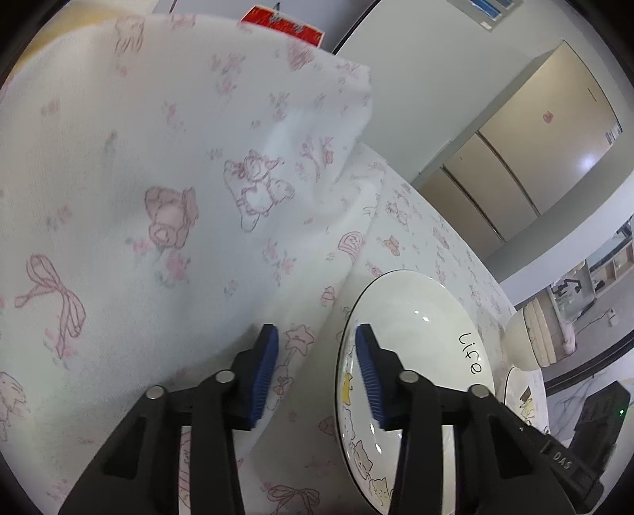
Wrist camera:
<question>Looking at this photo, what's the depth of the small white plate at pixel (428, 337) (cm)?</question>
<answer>Approximately 20.0cm</answer>
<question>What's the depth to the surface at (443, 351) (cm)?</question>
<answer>Approximately 20.2cm</answer>
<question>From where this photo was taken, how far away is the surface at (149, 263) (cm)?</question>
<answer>Approximately 7.0cm</answer>
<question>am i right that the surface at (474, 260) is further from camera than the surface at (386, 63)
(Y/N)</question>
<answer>N</answer>
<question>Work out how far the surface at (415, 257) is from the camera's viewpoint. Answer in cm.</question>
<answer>Approximately 27.8cm</answer>
